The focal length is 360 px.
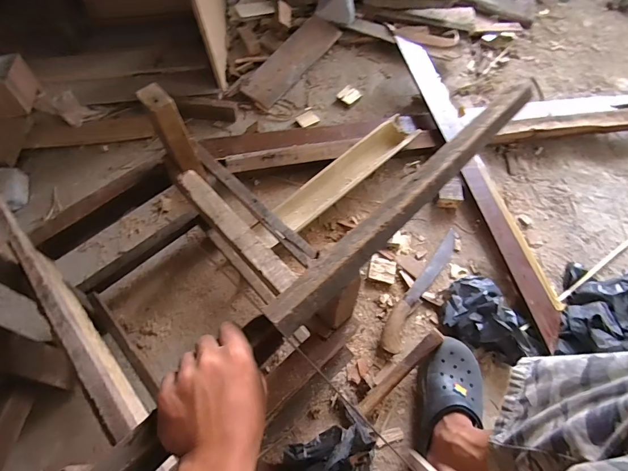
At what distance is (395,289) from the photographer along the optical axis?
82.5 centimetres

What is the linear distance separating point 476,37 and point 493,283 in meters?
0.92

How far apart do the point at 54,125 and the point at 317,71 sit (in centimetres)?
83.9

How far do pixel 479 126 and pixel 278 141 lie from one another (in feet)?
2.20

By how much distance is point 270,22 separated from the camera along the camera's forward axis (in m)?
1.26

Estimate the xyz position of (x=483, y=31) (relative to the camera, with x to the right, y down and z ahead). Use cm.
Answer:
(59.4, -71.3, 125.1)

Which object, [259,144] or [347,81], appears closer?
[259,144]

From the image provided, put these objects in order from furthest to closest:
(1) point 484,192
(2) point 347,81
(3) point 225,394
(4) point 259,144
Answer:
1. (2) point 347,81
2. (4) point 259,144
3. (1) point 484,192
4. (3) point 225,394

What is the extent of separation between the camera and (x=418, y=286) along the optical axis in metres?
0.82

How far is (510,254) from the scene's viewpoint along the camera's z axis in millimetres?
847

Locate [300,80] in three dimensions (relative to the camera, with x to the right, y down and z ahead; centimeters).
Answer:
(-4.4, -51.9, 119.2)

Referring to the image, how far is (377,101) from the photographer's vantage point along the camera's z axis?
1.11 meters

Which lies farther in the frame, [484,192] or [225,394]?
[484,192]

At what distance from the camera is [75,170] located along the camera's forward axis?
3.411ft

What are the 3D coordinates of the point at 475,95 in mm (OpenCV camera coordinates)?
(517, -448, 1141)

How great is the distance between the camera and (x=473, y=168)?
3.028 feet

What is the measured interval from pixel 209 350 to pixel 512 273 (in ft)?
2.49

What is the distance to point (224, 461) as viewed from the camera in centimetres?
26.9

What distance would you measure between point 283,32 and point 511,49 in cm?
80.8

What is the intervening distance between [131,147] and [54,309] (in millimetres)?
726

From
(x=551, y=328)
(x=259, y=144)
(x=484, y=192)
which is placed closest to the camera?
(x=551, y=328)

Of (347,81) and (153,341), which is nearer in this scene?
(153,341)

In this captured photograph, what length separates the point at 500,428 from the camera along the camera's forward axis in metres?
0.53
